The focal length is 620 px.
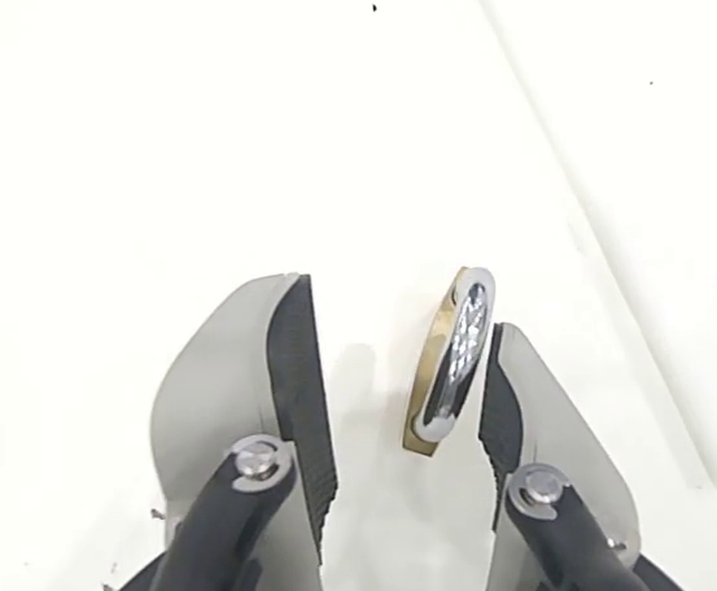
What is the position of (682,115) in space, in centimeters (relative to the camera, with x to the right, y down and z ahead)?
(9.9, -5.5, 18.4)

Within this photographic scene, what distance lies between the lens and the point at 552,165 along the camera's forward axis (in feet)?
0.60

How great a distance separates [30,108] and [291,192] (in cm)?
8.5

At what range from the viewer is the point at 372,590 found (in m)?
0.16

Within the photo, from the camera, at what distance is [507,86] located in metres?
0.19

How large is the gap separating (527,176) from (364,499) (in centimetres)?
10.5

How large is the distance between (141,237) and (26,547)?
93mm

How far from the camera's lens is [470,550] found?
0.538 feet

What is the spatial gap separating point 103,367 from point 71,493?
1.42 inches

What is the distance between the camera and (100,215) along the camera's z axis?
0.19m

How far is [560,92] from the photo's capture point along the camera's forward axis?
0.617ft

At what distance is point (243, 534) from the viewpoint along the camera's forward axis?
78 millimetres

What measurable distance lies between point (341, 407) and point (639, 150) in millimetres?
117

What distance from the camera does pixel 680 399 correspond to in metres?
0.17

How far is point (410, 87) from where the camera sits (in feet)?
0.63

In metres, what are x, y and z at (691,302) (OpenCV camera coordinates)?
(0.097, 0.002, 0.173)

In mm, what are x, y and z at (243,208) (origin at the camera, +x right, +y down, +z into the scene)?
(-34, -26, 188)

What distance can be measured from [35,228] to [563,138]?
0.523ft
